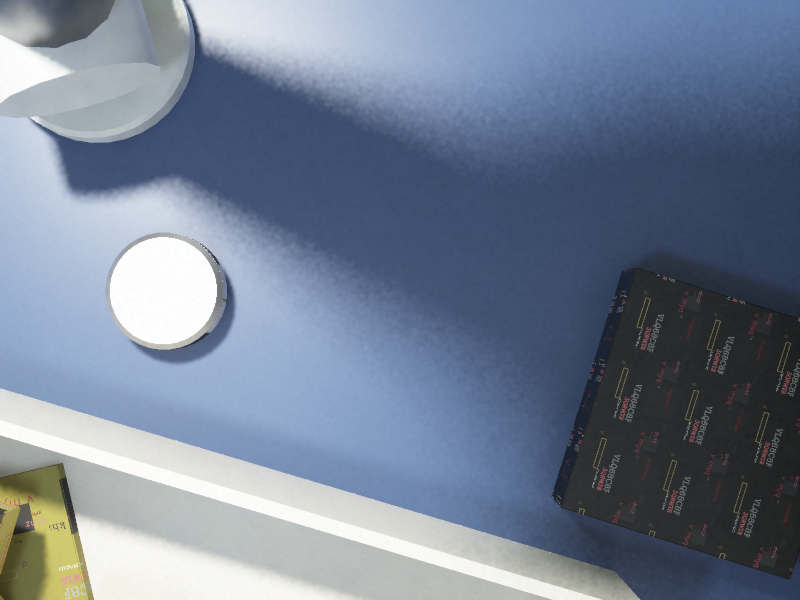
The scene depth at the box at (692, 424) is 1025 mm.
The distance between the lens and the point at (485, 260) is 1097 mm.
From the viewpoint of this photo, the can at (166, 291) is 1061 mm away.
Taking depth into account, the point at (485, 260) and the can at (166, 291) are 236 mm apart.
